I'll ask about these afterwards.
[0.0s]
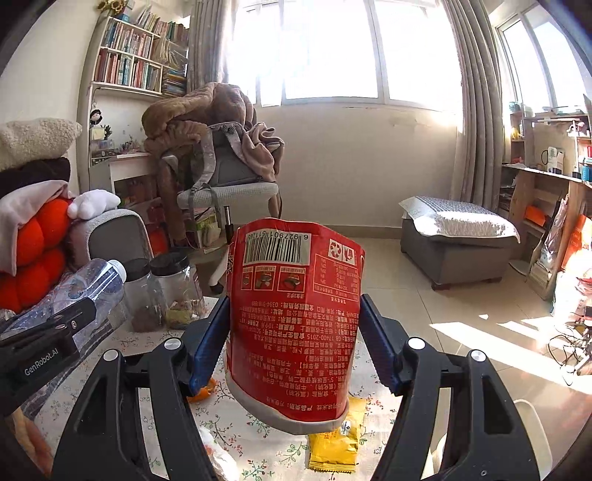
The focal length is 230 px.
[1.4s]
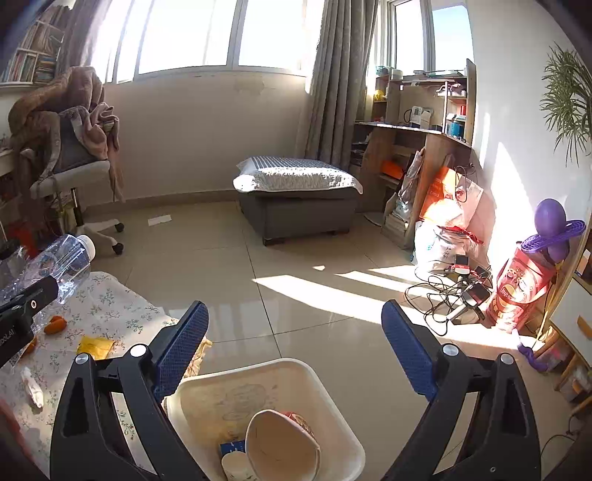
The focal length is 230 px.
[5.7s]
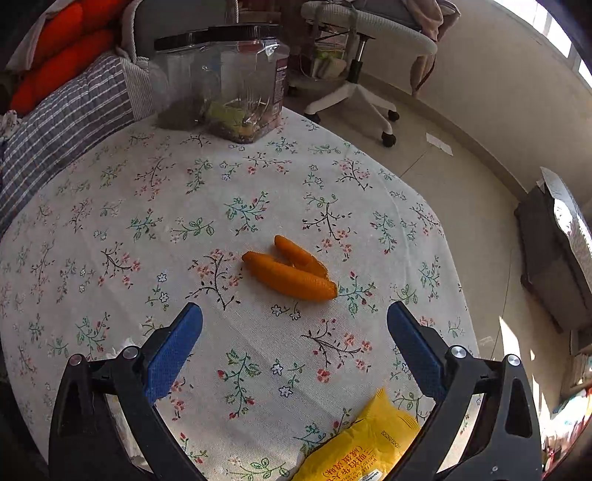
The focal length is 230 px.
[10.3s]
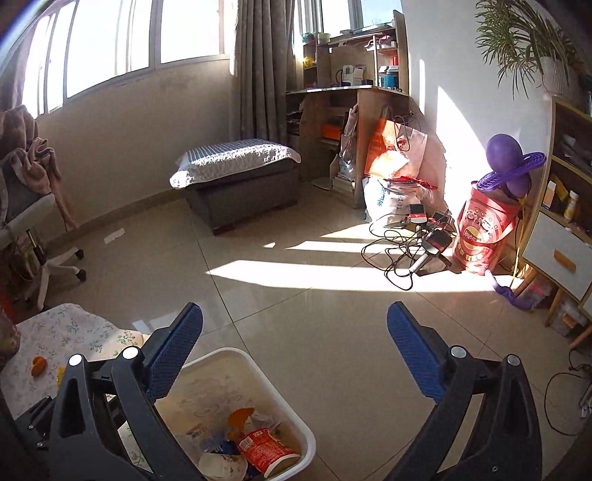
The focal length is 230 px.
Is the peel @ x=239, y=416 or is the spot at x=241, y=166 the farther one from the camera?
the spot at x=241, y=166
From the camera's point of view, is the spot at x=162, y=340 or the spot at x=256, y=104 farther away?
the spot at x=256, y=104
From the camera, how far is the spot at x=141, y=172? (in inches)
54.4 inches
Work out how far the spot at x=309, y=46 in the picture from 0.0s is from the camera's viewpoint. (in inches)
52.0 inches
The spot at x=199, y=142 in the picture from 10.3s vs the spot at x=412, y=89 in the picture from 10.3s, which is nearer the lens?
the spot at x=412, y=89 in the picture from 10.3s
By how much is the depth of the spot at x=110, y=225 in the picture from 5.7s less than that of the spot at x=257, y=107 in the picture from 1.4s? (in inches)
51.6 inches
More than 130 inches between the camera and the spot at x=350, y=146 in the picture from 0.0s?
no
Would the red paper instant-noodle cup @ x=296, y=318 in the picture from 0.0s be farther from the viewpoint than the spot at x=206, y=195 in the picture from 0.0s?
no
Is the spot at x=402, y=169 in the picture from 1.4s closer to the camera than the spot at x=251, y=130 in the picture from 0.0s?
no
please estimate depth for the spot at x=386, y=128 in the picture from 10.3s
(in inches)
38.1 inches
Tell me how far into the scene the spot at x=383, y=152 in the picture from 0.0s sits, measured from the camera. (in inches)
60.1 inches
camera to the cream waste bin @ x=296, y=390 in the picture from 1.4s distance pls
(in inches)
12.7 inches
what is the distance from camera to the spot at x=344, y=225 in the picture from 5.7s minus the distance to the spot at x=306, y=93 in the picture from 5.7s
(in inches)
-27.7 inches
